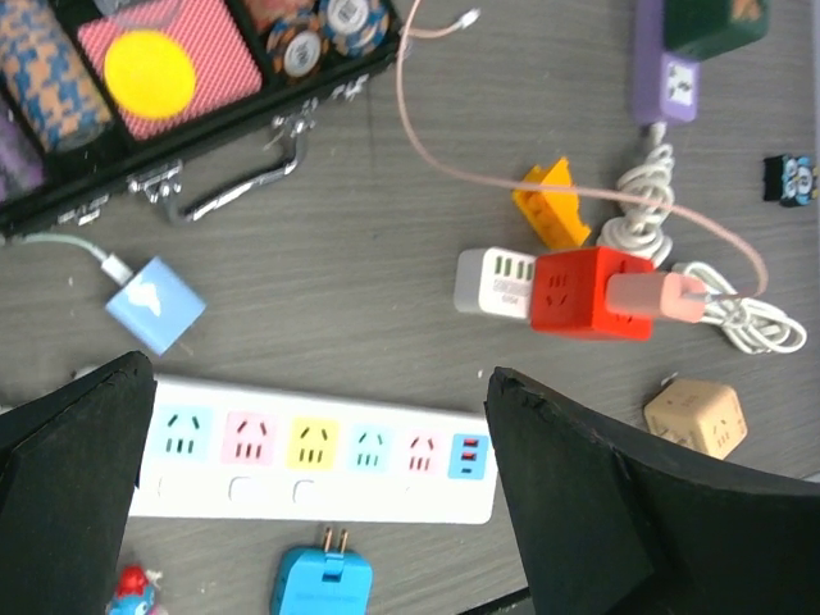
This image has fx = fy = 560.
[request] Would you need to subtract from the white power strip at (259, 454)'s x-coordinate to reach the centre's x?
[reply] No.
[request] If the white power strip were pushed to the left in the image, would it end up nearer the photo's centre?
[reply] No.
